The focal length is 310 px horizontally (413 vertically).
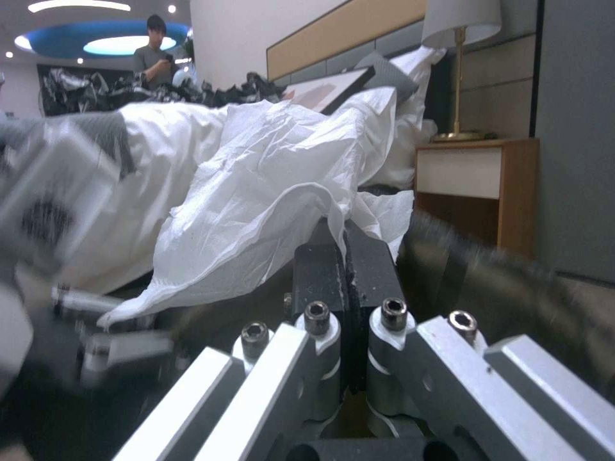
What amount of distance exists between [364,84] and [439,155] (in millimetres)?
361

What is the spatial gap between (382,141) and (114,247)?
32.46 inches

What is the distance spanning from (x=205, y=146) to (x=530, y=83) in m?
1.183

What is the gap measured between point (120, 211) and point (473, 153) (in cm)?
109.8

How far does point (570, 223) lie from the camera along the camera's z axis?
1.182 metres

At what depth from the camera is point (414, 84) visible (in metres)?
1.242

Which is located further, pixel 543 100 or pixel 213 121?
pixel 543 100

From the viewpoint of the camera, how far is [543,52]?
1.093 meters

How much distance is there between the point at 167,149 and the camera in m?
0.707

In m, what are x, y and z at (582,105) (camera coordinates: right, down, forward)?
(0.933, -0.323, 1.050)

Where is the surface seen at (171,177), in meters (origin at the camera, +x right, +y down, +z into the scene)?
(-0.319, -0.093, 0.718)

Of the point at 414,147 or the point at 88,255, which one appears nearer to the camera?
the point at 88,255

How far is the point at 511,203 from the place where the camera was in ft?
3.722

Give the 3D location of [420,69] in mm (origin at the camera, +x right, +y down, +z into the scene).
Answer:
(465, -507, 1290)

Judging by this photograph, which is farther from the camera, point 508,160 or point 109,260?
point 508,160

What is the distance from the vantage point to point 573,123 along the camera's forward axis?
3.557 feet

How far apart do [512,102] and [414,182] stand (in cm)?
43.5

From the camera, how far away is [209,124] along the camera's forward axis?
757 millimetres

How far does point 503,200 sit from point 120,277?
120.2 cm

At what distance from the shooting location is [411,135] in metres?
1.255

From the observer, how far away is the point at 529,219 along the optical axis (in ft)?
4.104
